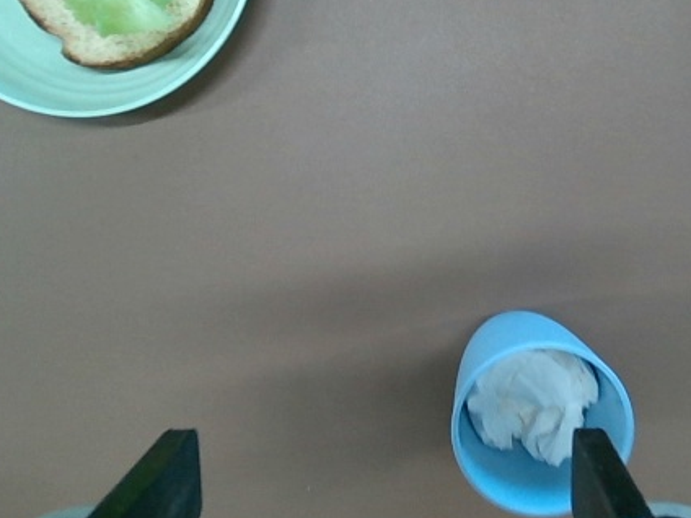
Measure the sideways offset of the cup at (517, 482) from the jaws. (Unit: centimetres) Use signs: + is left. -5.3
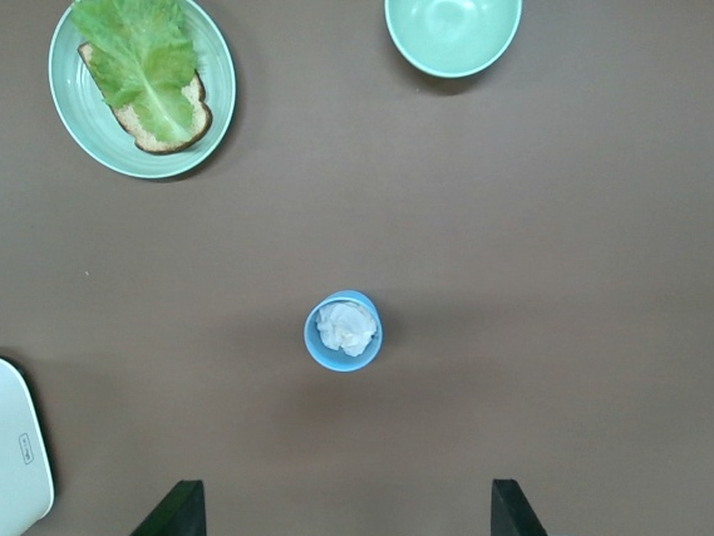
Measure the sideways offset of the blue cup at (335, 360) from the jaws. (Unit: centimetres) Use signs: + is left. 3.9
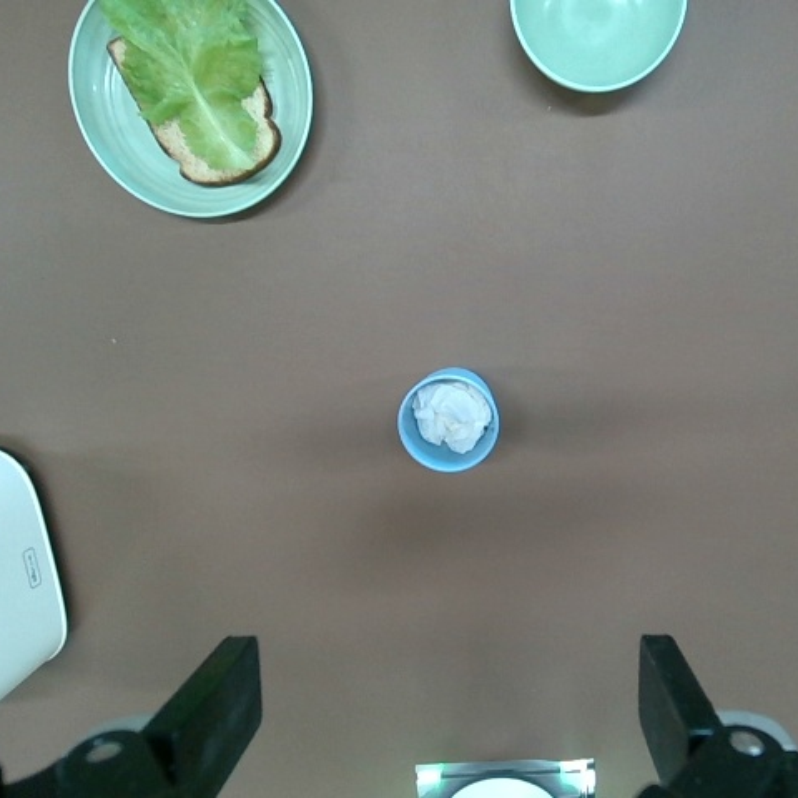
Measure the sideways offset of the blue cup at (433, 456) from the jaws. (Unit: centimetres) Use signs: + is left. 4.0
